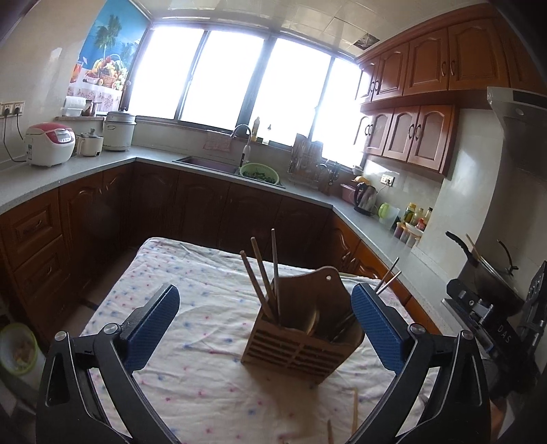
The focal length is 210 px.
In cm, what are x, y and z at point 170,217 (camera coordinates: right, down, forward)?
(-65.4, -4.8, 139.9)

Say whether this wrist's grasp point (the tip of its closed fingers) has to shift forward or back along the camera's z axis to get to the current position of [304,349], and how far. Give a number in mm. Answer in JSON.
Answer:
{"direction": "forward", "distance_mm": 118}

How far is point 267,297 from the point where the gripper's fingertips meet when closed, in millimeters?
139

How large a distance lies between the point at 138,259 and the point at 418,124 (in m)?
1.528

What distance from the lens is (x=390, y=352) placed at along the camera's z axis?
6.1 cm

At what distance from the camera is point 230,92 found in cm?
175.9

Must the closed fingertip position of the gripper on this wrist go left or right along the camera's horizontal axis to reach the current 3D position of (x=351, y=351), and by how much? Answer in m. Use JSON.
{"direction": "right", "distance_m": 0.122}

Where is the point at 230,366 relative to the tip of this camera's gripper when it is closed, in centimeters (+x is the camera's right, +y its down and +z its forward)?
(-5.1, 18.9, 14.3)

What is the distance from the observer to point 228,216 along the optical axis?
1417 millimetres

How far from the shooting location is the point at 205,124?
183.5cm

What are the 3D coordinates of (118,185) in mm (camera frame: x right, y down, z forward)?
(-928, -251, 1113)

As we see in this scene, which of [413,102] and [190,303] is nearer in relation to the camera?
[190,303]

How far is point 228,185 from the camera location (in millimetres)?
1337

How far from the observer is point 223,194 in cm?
135.8

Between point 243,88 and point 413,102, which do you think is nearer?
point 413,102

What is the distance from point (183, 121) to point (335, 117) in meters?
1.529

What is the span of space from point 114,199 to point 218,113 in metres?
1.292

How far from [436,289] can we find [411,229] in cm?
49.7

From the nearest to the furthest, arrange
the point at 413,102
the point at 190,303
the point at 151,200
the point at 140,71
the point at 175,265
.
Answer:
the point at 190,303 < the point at 175,265 < the point at 413,102 < the point at 151,200 < the point at 140,71

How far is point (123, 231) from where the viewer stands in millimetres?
1324

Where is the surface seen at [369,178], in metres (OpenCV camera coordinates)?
(1.075, -0.465, 1.903)

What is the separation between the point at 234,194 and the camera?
136.1 centimetres

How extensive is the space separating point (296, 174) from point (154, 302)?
1725 mm

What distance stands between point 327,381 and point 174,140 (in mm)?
2010

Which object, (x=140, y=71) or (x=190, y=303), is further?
(x=140, y=71)

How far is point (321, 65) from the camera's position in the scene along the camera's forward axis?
1.661 metres

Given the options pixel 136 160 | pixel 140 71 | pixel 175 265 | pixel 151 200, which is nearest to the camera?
pixel 175 265
